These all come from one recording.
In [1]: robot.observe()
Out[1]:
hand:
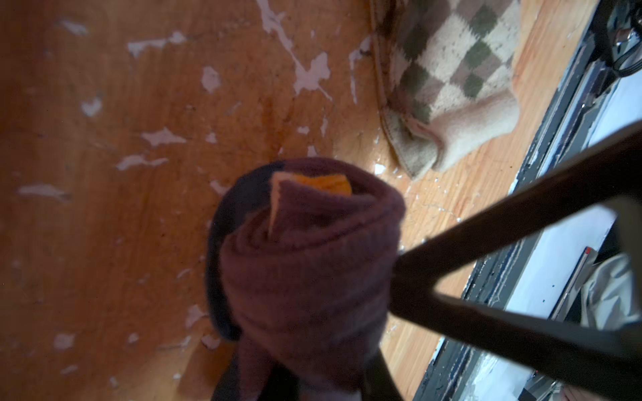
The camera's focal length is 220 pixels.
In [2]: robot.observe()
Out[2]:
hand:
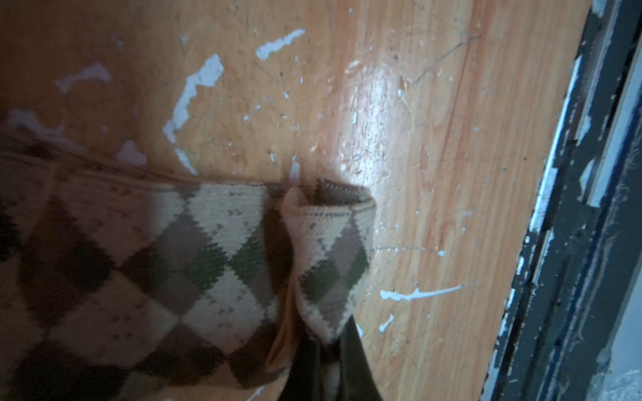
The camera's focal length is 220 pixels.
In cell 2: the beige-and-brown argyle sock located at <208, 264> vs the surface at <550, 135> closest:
the beige-and-brown argyle sock located at <208, 264>
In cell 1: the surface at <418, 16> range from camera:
8.2 cm
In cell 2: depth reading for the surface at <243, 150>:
8.5 cm
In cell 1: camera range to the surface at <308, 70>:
8.1 cm
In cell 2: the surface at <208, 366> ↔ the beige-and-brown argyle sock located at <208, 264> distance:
4.4 cm
